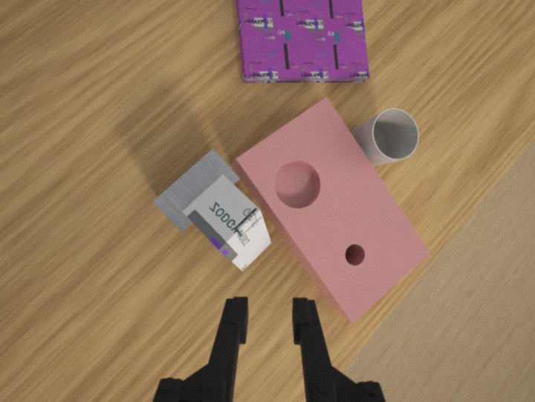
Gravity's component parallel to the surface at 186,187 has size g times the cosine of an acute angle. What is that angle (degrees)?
90°
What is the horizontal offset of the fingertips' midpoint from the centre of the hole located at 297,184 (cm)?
10.4 centimetres
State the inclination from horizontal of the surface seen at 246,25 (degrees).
0°
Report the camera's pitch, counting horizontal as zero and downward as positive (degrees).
77°
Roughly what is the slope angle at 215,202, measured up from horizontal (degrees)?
25°
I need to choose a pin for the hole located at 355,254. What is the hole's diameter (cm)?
2.4 centimetres
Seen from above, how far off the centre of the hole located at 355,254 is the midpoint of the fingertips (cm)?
13.8 centimetres
